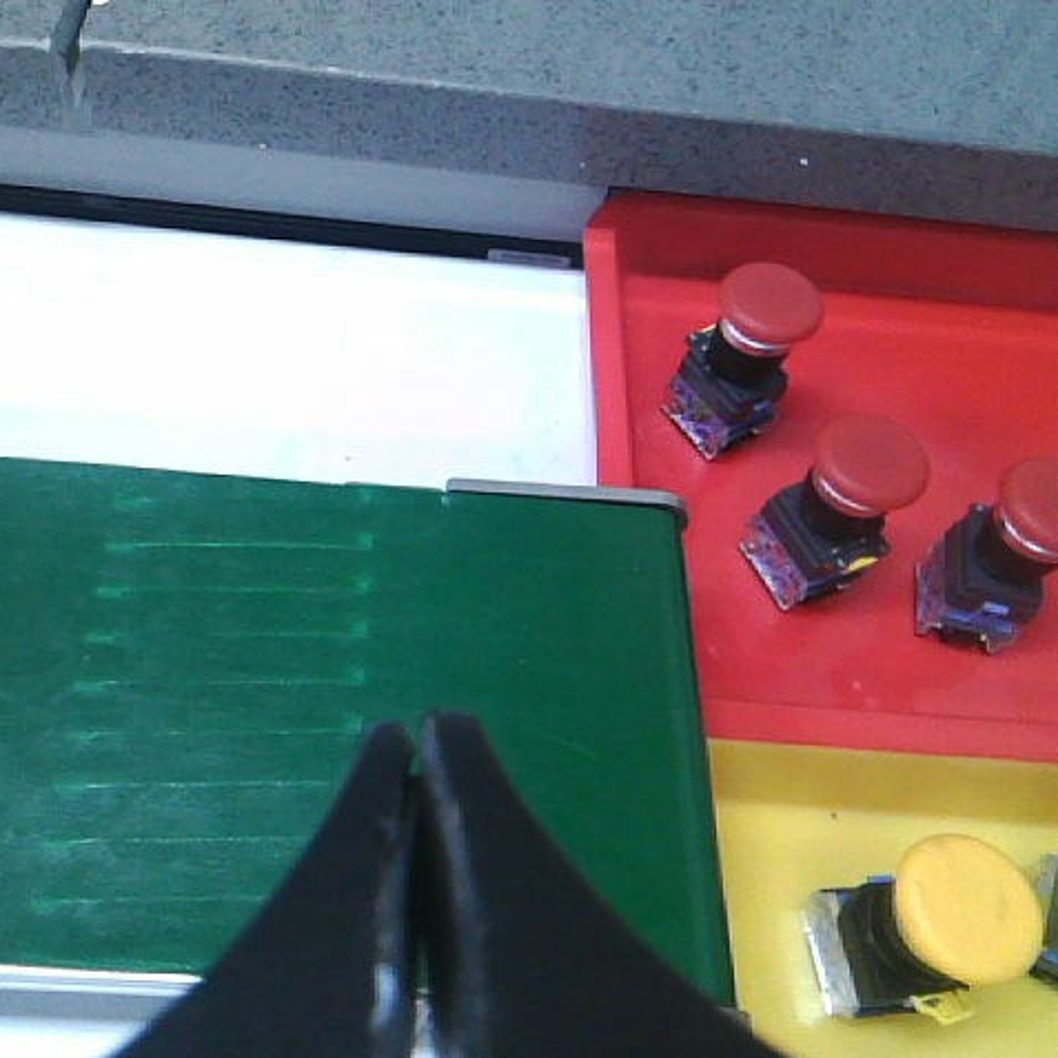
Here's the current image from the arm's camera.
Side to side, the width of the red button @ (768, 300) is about 4 cm.
